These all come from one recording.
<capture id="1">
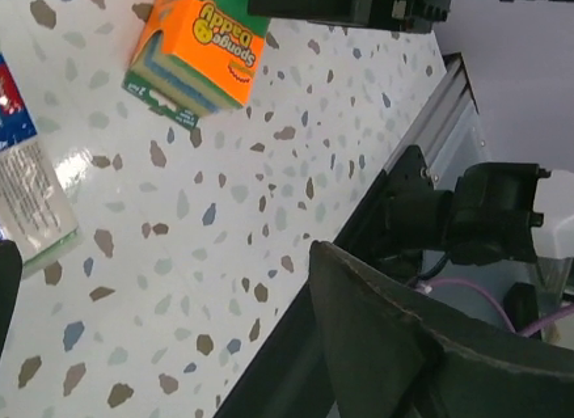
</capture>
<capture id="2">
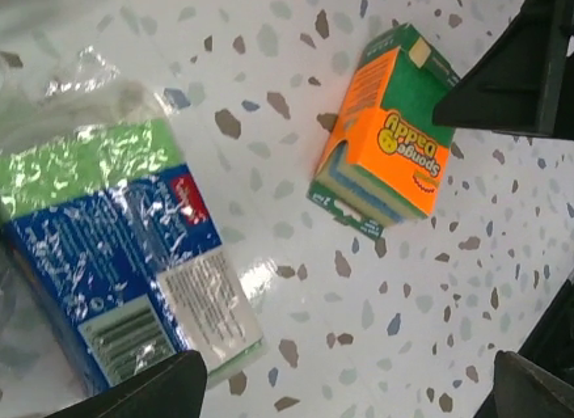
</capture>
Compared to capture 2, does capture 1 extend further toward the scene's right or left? Right
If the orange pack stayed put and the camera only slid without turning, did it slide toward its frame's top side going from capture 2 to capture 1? No
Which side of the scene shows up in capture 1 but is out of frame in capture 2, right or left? Right
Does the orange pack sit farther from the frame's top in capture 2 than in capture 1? Yes
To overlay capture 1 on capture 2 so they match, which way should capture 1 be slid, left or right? Right
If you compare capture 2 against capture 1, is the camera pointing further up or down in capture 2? Up
